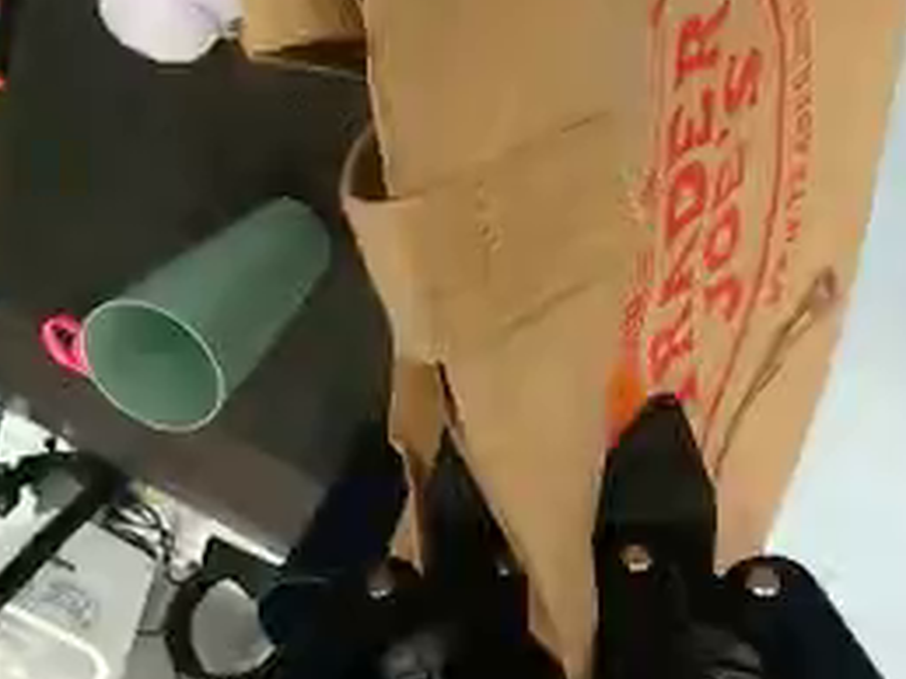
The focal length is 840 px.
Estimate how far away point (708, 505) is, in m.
0.146
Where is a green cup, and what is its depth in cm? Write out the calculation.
Position in the image: (260, 264)
Opposite edges: (107, 395), (331, 246)
Span in the image = sqrt((331 - 107)^2 + (395 - 246)^2) = 269 px
Physical span ≈ 16.9 cm
Depth = focal length * physical span / span in the image = 840 * 16.9 / 269 = 52.8 cm
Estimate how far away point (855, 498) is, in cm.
144.2
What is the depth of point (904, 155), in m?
1.165
